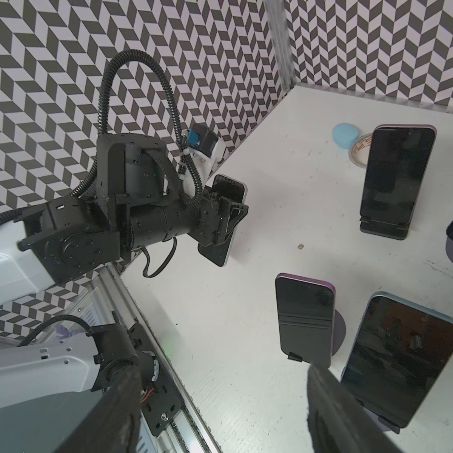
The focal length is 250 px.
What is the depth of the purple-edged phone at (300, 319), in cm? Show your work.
Real size ~ 6.7 cm
Edges: (278, 319), (334, 321)
Apparent size = sqrt((334 - 278)**2 + (321 - 319)**2) = 56 px
Depth = focal length * real size / apparent size = 250 * 6.7 / 56 = 29.9 cm
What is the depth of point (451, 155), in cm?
44.9
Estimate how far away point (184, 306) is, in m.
0.53
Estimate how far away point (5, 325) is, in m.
0.60
